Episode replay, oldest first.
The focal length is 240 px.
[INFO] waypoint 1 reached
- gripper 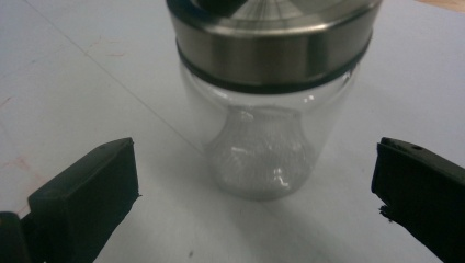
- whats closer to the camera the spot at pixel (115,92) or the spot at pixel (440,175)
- The spot at pixel (440,175).
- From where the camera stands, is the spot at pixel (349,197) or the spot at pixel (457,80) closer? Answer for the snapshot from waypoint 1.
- The spot at pixel (349,197).
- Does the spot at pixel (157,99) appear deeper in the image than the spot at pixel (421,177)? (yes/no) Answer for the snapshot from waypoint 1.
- Yes.
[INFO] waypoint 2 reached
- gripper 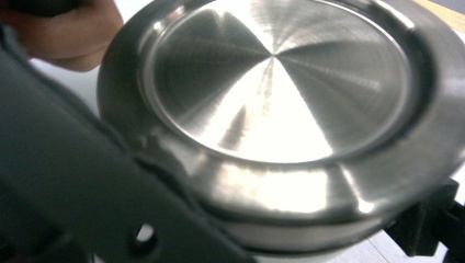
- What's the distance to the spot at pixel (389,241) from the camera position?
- About 161 mm.
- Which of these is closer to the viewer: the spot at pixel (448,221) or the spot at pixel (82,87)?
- The spot at pixel (448,221).
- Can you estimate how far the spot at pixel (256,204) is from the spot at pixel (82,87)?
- About 283 mm.
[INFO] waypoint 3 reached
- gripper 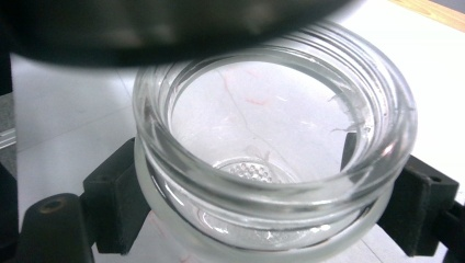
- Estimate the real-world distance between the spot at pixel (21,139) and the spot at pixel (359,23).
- About 416 mm.
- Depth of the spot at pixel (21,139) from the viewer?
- About 220 mm.
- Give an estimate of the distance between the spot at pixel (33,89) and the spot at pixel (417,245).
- About 344 mm.
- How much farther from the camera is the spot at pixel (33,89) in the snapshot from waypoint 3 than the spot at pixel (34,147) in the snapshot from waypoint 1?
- 83 mm.
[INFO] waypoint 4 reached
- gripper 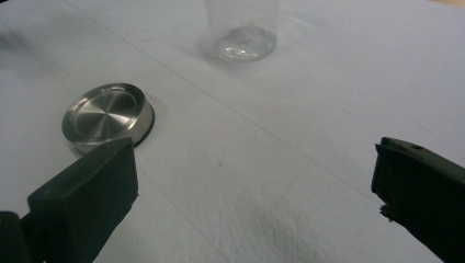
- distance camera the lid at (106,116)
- About 202 mm.
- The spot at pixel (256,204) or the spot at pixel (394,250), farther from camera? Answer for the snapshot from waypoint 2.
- The spot at pixel (394,250).
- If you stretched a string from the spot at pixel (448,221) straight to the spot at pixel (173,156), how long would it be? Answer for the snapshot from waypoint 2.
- About 63 mm.
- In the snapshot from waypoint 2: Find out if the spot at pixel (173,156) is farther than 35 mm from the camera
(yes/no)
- Yes.
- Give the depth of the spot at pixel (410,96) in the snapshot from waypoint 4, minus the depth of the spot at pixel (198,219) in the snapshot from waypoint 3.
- 141 mm.
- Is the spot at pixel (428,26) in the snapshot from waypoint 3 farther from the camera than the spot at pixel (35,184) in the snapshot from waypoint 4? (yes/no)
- Yes.
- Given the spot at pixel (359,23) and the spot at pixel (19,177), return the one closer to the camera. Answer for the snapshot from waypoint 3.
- The spot at pixel (19,177).
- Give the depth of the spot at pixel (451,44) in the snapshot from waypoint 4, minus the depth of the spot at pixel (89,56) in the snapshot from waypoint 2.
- 120 mm.
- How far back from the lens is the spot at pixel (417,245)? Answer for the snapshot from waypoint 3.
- About 70 mm.
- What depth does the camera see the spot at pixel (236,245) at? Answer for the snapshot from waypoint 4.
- About 149 mm.
